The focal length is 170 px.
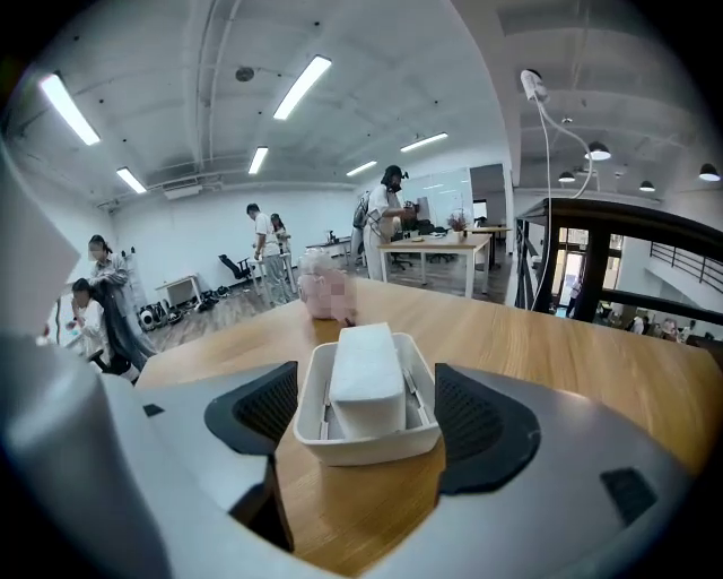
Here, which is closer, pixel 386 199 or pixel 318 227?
pixel 386 199

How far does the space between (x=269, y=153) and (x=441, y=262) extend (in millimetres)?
5466

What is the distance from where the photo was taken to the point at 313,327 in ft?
1.269

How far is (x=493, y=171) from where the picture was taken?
314.8 cm

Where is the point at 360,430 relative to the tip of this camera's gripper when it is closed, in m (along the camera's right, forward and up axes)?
(0.006, 0.001, -0.058)

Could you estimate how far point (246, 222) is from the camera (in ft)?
14.111

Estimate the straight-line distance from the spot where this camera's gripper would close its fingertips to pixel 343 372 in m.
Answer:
0.029

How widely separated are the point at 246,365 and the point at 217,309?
12.142 ft

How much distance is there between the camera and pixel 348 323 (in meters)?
0.351

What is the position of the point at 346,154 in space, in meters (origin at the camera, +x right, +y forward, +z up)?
(-0.512, 4.731, 4.193)

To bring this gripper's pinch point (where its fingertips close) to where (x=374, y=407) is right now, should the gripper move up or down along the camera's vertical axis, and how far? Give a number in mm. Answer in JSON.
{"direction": "down", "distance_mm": 31}

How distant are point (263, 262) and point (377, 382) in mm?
2980

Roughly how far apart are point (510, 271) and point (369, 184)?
4972 mm

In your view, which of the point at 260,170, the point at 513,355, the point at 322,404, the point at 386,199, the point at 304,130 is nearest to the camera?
the point at 322,404

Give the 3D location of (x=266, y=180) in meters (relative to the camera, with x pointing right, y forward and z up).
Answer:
(-2.731, 4.054, 2.960)

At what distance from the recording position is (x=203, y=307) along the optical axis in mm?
2956

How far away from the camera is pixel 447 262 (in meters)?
3.918

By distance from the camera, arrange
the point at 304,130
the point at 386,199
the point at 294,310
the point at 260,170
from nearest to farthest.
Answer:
the point at 294,310, the point at 386,199, the point at 304,130, the point at 260,170

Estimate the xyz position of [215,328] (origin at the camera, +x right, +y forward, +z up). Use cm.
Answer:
(-216.6, 202.7, -64.9)

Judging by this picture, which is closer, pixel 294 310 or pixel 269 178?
pixel 294 310

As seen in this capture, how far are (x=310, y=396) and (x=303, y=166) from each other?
6.172 metres

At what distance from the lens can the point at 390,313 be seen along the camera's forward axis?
1.317 feet

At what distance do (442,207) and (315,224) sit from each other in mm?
3933

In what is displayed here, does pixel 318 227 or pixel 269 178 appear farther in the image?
pixel 318 227

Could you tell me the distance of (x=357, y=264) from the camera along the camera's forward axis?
187.02 inches

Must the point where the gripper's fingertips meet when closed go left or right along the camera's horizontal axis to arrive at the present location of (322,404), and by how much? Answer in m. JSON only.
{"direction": "left", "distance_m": 0.039}

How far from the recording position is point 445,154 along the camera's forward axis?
12.126ft
